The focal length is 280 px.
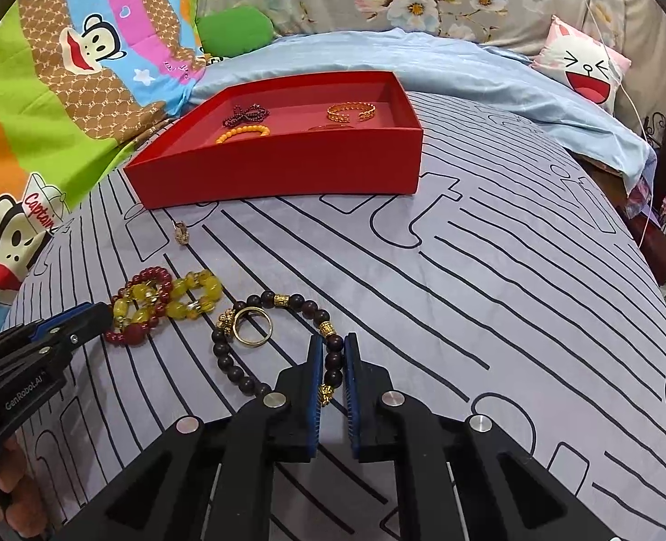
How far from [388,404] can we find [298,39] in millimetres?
1265

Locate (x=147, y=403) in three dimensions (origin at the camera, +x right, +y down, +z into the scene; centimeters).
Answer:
(-9.7, 6.9, 11.2)

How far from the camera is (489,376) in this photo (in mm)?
109

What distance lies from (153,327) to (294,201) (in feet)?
0.423

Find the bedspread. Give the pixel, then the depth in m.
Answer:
[493,252], 0.154 m

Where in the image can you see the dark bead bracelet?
(236, 371)

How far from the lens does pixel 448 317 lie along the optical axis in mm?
131

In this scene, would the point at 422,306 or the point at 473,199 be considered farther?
the point at 473,199

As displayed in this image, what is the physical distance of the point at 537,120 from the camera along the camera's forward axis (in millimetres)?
400

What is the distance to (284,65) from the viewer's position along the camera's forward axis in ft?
1.563

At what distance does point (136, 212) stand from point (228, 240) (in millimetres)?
136

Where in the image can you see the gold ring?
(252,330)

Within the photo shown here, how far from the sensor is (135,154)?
0.347 metres

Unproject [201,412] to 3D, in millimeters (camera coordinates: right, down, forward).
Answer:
(-62, 67, 110)

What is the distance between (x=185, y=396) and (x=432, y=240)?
163 mm

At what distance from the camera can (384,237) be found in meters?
0.170

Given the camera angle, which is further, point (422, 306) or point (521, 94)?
point (521, 94)

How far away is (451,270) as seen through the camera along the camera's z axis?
0.150 metres

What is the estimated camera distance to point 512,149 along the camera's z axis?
242 mm
